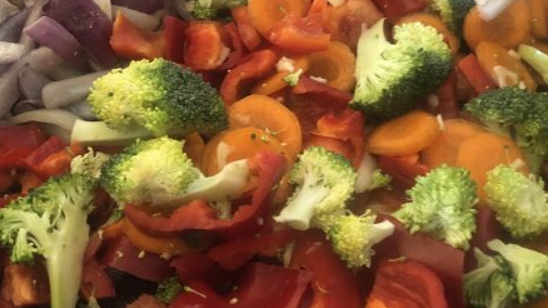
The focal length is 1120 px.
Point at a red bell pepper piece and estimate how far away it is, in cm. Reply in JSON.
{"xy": [209, 215], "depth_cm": 38.2}
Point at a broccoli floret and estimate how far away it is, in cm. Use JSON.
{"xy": [50, 238], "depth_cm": 39.1}
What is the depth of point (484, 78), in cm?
44.4
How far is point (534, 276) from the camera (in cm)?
37.4
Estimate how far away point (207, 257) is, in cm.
38.7
